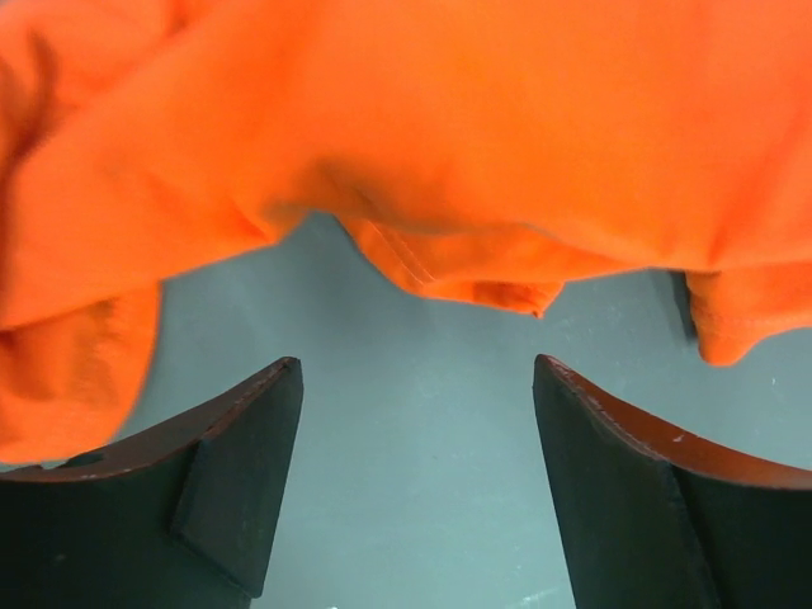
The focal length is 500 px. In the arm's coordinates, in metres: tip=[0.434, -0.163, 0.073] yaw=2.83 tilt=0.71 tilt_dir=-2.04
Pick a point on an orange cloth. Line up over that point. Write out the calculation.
Orange cloth: at (505, 151)
Where the gripper would land: (400, 332)
Offset right in the picture ≈ 0.024 m
Offset up in the picture ≈ 0.062 m
Picture right, in the arm's axes = (cos(yaw), sin(yaw)) = (cos(2.83), sin(2.83)) = (-0.952, 0.307)
Picture up, in the arm's axes = (-sin(yaw), cos(yaw)) = (-0.307, -0.952)
Move = offset right * picture right + offset up * picture up = 0.024 * (-0.952, 0.307) + 0.062 * (-0.307, -0.952) = (-0.042, -0.052) m
Goal = tip + move = (0.434, -0.163) + (-0.042, -0.052) = (0.392, -0.215) m
Length of the move = sqrt((-0.042)^2 + (-0.052)^2) = 0.067 m
Already lined up (within 0.02 m)? 0.067 >= 0.02, so no
